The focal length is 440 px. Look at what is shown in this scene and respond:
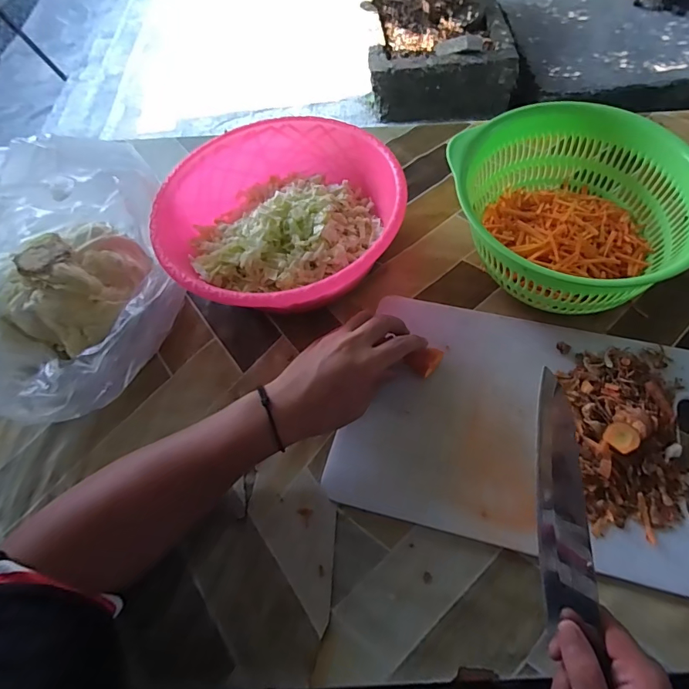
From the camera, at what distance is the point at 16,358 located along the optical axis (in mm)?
454

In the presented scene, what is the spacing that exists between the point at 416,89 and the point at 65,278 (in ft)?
6.223

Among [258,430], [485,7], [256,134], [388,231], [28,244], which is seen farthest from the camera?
[485,7]

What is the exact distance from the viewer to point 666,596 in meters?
0.318

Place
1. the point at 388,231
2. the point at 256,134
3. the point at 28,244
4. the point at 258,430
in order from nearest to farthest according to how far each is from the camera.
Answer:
the point at 258,430 < the point at 388,231 < the point at 28,244 < the point at 256,134

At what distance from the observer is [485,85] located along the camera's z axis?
1.814 meters

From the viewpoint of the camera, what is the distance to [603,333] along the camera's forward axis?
0.407 m

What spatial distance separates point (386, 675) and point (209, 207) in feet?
1.503

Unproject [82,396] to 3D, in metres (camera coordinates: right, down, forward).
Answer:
(-0.208, 0.037, 0.404)

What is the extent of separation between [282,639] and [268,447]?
132mm

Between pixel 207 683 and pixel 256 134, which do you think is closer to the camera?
pixel 207 683

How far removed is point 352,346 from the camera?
0.354 metres

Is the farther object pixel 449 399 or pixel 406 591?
pixel 449 399

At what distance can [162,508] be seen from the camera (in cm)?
33.1

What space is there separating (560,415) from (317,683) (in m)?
0.242

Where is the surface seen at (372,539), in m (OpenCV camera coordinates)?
(0.026, 0.149, 0.371)

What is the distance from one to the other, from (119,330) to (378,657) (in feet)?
1.063

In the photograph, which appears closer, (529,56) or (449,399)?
(449,399)

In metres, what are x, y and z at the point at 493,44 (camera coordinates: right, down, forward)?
(0.669, -1.356, 1.739)

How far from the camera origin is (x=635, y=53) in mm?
1866

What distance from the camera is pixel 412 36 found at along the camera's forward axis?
6.271 feet

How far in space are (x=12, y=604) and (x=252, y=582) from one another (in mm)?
141

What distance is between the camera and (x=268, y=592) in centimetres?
36.9
